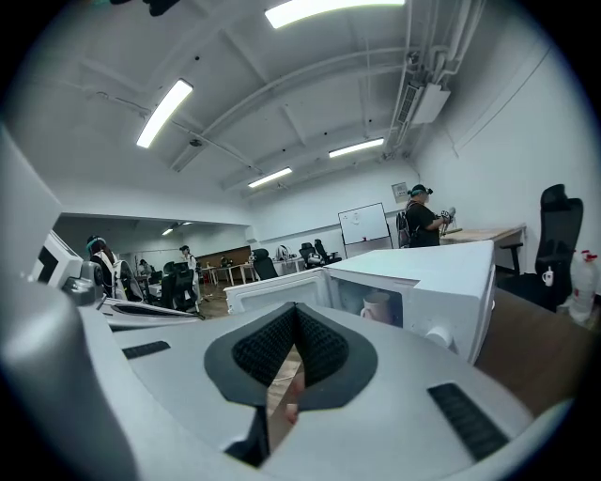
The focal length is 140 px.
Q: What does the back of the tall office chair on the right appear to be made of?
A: Mesh fabric
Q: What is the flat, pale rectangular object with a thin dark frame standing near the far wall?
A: A whiteboard
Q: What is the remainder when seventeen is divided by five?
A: The remainder is two.
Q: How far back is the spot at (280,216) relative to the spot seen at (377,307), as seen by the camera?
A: 4.58 m.
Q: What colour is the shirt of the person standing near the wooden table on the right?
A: Black
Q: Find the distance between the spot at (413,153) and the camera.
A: 3.15 m.
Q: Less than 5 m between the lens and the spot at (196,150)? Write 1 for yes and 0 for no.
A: 1
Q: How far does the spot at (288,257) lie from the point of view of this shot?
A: 3.84 m.
